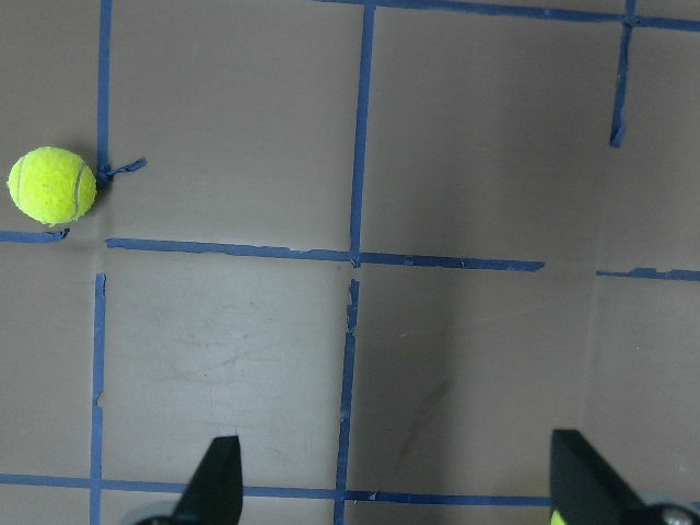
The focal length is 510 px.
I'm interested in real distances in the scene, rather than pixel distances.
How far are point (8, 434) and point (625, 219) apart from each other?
63.6cm

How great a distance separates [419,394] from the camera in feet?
1.639

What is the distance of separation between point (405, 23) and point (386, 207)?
0.559ft

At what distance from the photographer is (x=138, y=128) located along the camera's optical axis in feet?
1.539

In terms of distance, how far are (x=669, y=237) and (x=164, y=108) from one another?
500 mm

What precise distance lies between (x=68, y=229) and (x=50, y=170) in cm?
7.5

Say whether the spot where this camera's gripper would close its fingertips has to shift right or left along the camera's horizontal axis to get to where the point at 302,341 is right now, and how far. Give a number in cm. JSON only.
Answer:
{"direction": "left", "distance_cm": 6.3}

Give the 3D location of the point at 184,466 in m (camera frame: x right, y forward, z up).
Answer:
(-0.168, 0.499, -0.202)

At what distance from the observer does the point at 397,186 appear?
18.96 inches

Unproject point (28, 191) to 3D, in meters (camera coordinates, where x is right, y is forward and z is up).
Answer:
(-0.267, 0.413, 0.057)

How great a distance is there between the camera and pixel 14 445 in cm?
49.1

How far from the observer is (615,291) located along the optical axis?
497 mm

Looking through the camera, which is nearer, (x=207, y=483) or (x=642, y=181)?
(x=207, y=483)

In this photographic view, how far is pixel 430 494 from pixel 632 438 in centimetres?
21.3

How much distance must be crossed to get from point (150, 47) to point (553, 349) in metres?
0.479

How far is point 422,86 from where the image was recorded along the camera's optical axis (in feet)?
1.556

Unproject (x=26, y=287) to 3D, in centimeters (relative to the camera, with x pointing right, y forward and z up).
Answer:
(-31.1, 47.9, -2.4)

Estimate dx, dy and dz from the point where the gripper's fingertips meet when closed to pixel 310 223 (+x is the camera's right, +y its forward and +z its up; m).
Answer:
(-0.054, 0.322, 0.095)

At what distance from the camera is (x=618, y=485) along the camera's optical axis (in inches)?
4.48

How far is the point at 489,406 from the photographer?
50.3cm

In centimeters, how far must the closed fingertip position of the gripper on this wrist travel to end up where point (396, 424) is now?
35.8

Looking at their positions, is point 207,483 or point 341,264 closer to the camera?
point 207,483

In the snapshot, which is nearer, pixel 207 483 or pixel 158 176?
pixel 207 483

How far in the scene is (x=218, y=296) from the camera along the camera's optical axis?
48.5 centimetres

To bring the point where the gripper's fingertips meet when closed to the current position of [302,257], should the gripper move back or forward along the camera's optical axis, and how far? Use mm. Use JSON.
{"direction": "forward", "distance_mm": 324}
